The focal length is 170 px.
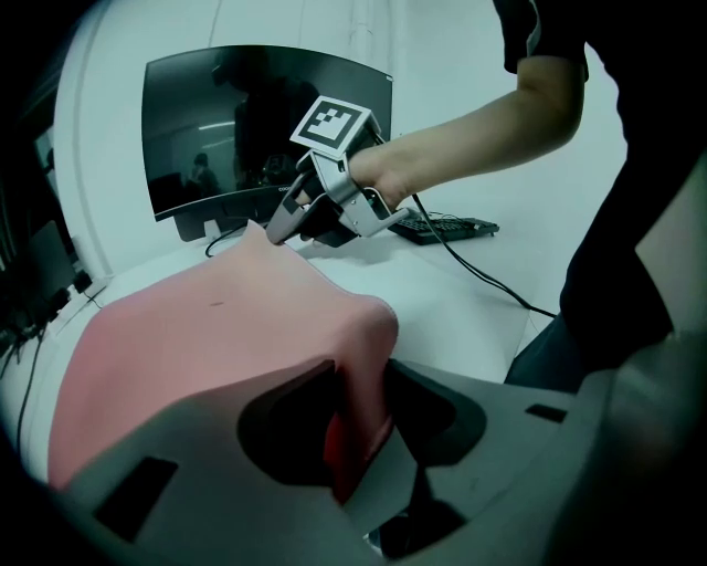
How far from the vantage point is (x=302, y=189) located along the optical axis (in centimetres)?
17.2

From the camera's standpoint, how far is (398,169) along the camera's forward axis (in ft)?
0.534

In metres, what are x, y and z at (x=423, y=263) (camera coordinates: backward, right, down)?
(-0.283, 0.120, -0.032)

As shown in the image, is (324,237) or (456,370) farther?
(324,237)

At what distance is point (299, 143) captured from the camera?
138 mm

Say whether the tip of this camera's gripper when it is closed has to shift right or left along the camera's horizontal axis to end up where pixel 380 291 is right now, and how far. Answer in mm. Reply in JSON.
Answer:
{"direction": "right", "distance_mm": 23}

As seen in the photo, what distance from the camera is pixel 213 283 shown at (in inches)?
7.28

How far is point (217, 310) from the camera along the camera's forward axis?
5.90 inches

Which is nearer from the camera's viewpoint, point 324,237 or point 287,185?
point 324,237

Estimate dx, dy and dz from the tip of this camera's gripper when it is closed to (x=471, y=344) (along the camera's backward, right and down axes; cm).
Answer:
(-3.0, 10.5, 0.9)

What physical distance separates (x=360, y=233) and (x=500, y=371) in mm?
199

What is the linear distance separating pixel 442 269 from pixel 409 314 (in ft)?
0.457

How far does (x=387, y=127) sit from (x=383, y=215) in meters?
0.439

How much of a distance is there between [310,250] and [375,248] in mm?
127

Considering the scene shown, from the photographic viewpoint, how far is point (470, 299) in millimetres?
199

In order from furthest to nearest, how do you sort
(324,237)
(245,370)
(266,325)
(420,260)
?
(420,260) > (324,237) > (266,325) > (245,370)

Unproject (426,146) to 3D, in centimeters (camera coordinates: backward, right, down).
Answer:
(-14.7, 7.9, -15.0)

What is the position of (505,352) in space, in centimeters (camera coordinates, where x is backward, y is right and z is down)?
(-12.8, 15.1, 7.2)

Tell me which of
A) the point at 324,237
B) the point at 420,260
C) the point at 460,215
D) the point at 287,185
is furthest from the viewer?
the point at 460,215

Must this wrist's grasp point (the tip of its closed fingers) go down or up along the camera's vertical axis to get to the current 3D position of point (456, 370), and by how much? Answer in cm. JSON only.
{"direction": "down", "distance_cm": 2.2}

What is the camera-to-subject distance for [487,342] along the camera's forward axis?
0.141 meters

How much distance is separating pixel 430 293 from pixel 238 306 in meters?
0.229

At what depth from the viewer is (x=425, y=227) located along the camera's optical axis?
15.52 inches

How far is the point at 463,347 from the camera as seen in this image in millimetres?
137

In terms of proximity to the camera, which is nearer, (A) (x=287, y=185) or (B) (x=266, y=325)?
(B) (x=266, y=325)

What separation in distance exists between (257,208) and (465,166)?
42.6cm

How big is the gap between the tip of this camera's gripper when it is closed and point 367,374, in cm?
1.8
